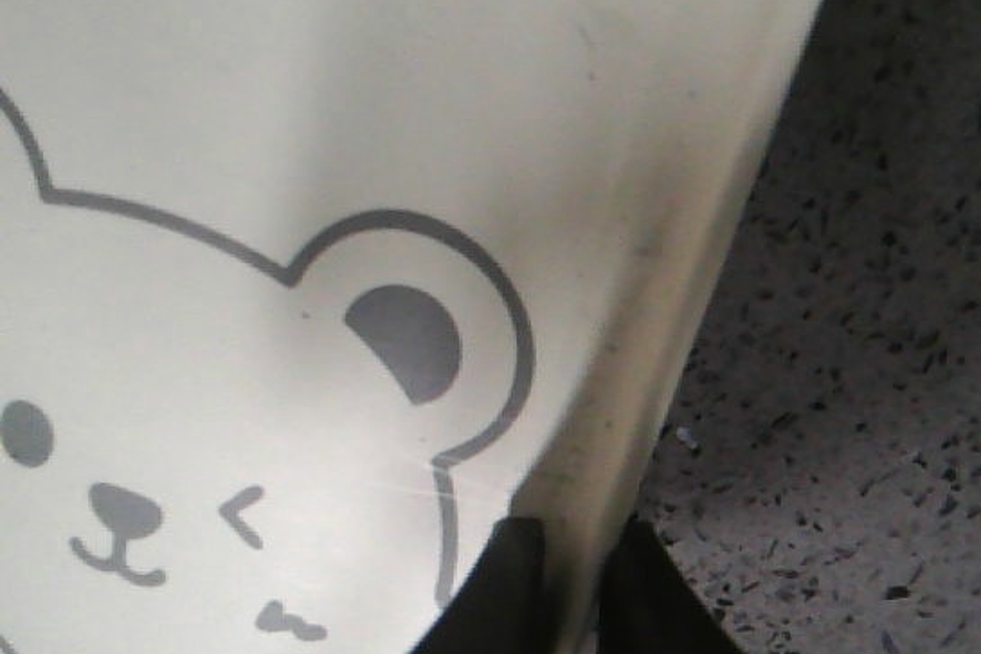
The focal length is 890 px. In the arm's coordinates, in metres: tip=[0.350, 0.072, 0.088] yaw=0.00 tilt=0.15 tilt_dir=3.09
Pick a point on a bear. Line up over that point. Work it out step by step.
Bear: at (238, 429)
Going straight down, the gripper lands at: (575, 570)
Gap right in the image ≈ -0.052 m
Gap up in the image ≈ 0.014 m
Image right, in the arm's axes = (cos(yaw), sin(yaw)) = (cos(0.00), sin(0.00)) = (1.000, 0.000)
Image up, in the arm's axes = (-sin(yaw), cos(yaw)) = (0.000, 1.000)
Move = gap right · image right + gap up · image up = -0.052 · (1.000, 0.000) + 0.014 · (0.000, 1.000) = (-0.052, 0.014) m
New position = tip + move = (0.350, 0.072) + (-0.052, 0.014) = (0.298, 0.086) m
Length of the move = √((-0.052)² + 0.014²) = 0.054 m
Lined up before the move (within 0.02 m)? 0.054 ≥ 0.02, so no
